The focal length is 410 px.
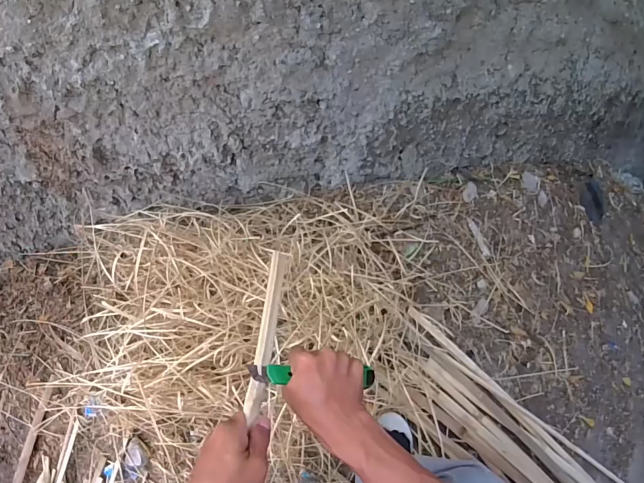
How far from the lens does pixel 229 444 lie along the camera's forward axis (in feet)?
1.066

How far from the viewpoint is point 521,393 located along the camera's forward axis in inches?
37.88

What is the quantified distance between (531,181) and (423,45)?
68.5 cm

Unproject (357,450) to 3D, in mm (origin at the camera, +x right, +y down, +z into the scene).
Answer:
(44, 204, 374)

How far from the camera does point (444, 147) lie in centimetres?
113.5

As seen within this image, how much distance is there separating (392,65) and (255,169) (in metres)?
0.413

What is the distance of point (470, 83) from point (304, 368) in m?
0.874

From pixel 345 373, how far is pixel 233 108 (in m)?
0.617

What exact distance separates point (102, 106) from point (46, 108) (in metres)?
0.113

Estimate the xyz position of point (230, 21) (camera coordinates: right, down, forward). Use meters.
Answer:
(-0.138, -0.400, 0.652)

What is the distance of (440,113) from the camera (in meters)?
1.028

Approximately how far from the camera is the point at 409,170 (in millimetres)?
1161

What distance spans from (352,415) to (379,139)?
77.4 centimetres

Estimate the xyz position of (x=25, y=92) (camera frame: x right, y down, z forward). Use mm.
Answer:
(-521, -304, 578)

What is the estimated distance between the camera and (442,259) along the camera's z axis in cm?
108.9

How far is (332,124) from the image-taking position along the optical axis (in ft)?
3.098

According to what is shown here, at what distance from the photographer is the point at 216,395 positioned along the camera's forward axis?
2.364 ft

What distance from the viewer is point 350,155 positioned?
3.418 ft
